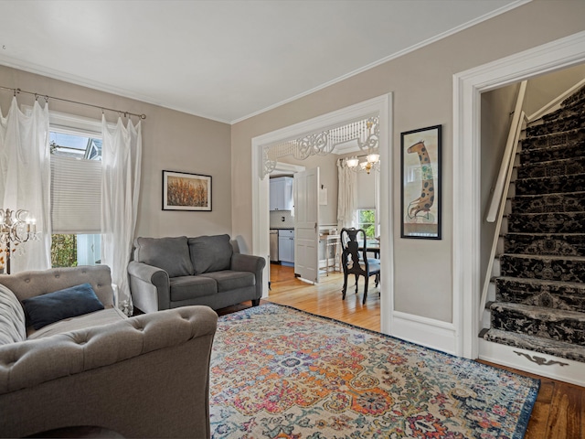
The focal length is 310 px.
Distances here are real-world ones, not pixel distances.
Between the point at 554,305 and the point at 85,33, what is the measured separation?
4539 mm

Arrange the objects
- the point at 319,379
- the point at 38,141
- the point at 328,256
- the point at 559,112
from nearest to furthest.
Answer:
the point at 319,379 → the point at 38,141 → the point at 559,112 → the point at 328,256

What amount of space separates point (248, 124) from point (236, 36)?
6.84 feet

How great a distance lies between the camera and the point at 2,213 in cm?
283

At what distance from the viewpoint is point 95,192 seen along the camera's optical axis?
3619mm

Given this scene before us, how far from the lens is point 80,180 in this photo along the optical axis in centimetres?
352

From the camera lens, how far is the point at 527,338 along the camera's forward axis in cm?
243

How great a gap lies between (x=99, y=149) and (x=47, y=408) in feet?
11.9

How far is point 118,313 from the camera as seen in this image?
7.98ft

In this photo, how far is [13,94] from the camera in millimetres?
3098

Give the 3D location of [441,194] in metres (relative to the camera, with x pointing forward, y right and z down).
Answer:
(2.66, 1.28, -0.22)

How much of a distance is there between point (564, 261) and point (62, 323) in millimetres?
3999

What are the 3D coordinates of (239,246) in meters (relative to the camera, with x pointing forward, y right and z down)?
(4.89, -0.83, 0.43)

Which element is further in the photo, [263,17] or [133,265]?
[133,265]

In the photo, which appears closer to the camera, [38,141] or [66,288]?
[66,288]

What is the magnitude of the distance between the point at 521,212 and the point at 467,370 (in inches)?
77.8

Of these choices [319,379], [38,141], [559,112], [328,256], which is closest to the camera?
[319,379]

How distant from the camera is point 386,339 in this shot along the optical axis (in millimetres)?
2875

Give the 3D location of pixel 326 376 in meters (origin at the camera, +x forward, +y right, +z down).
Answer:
(2.22, 0.25, 1.13)

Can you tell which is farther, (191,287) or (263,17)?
(191,287)

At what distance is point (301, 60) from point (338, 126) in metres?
0.83

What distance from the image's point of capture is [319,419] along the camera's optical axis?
175 cm

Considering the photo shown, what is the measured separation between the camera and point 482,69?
2.45 m
